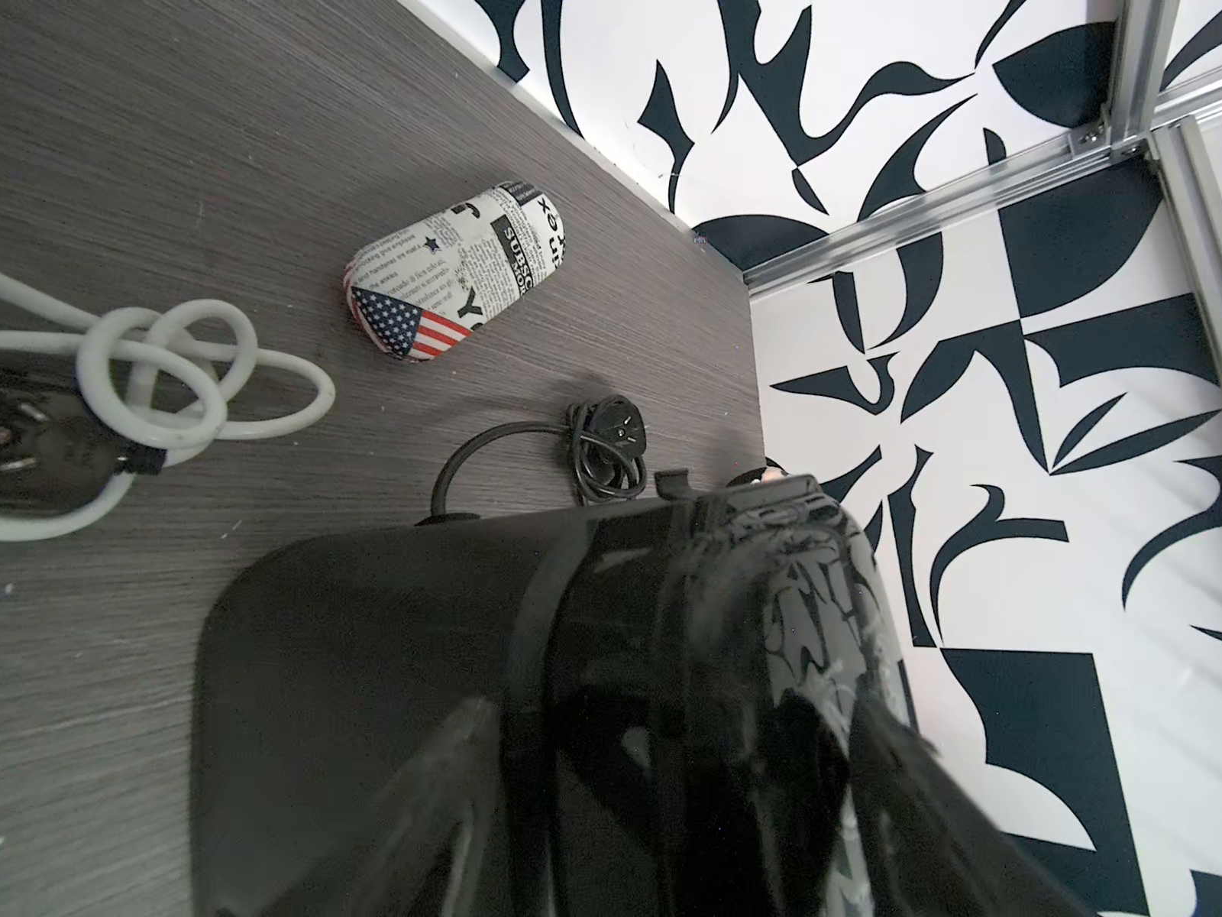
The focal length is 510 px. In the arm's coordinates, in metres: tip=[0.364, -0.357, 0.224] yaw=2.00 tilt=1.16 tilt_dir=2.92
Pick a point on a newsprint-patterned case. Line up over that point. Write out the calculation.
Newsprint-patterned case: pixel (459, 270)
Spot straight below the gripper: (659, 731)
Gap right in the picture: about 0.042 m, after correcting for the viewing angle (in raw pixels, the point is left of the landing spot)
Gap up in the picture: about 0.197 m
Picture right, in the arm's axes = (cos(yaw), sin(yaw)) = (cos(2.00), sin(2.00)) = (-0.416, 0.909)
Picture up, in the arm's axes = (-sin(yaw), cos(yaw)) = (-0.909, -0.416)
Move = gap right * picture right + gap up * picture up = 0.042 * (-0.416, 0.909) + 0.197 * (-0.909, -0.416) = (-0.197, -0.044) m
Target = tip + move = (0.364, -0.357) + (-0.197, -0.044) = (0.167, -0.401) m
Distance to move = sqrt((-0.197)^2 + (-0.044)^2) = 0.202 m
Lined up before the move (within 0.02 m)? 0.202 >= 0.02, so no
